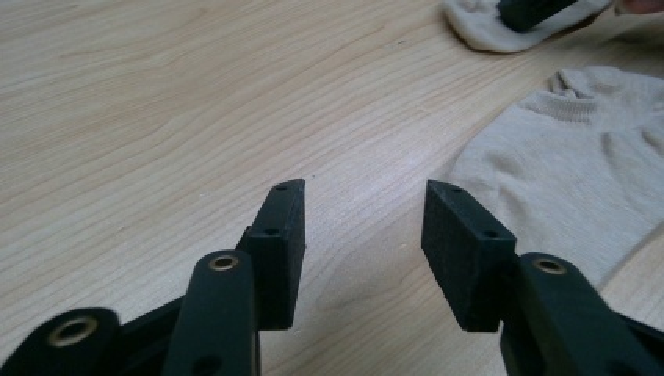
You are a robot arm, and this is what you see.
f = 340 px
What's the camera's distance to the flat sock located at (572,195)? 162 millimetres
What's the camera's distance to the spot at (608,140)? 180 millimetres
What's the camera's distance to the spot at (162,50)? 219 millimetres
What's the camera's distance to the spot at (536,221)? 154 millimetres
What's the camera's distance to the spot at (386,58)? 217 millimetres
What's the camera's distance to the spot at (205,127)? 183 millimetres
